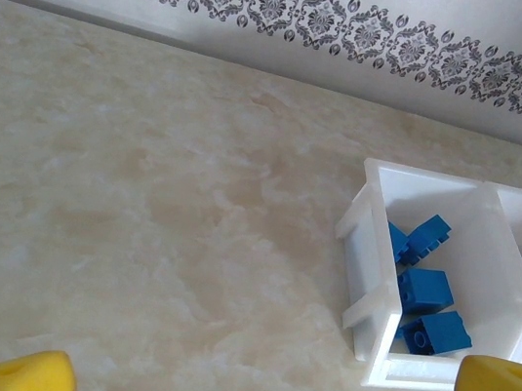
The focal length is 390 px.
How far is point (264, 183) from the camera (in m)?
0.393
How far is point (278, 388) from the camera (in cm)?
29.3
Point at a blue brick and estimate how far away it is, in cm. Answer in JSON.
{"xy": [425, 293], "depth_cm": 33.0}
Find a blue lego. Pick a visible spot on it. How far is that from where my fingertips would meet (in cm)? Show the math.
Where the fingertips would meet: pixel (265, 373), depth ≈ 9.4 cm
Blue lego: pixel (431, 334), depth ≈ 31.1 cm
Forward = object depth − fingertip depth = 31.1 − 9.4 = 21.7 cm
Right of the fingertips ≈ 13.8 cm
Down from the fingertips ≈ 4.9 cm
Total distance = √(forward² + right² + down²) = √(21.7² + 13.8² + 4.9²) = 26.2 cm
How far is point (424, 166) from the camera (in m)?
0.471
